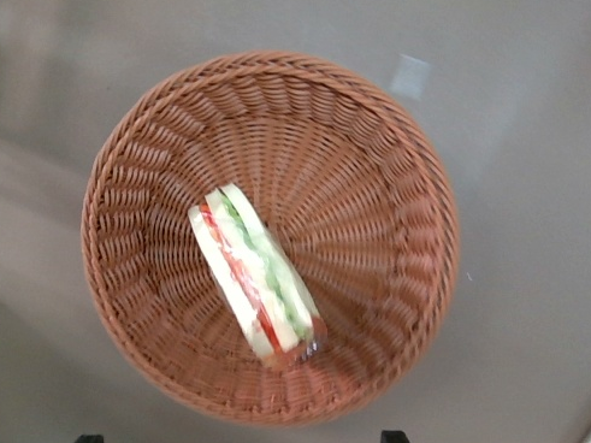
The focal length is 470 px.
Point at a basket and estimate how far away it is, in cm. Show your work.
Position in the image: (391, 189)
Endpoints: (81, 238), (457, 238)
Size in pixels = 457 − 81 = 376 px
Actual size ≈ 29.1 cm
Distance = focal length × actual size ÷ size in pixels = 470 × 29.1 ÷ 376 = 36.4 cm
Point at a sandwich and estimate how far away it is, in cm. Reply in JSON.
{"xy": [253, 273], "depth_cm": 33.3}
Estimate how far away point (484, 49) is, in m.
0.371
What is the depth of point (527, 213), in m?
0.396
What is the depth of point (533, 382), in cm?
42.7
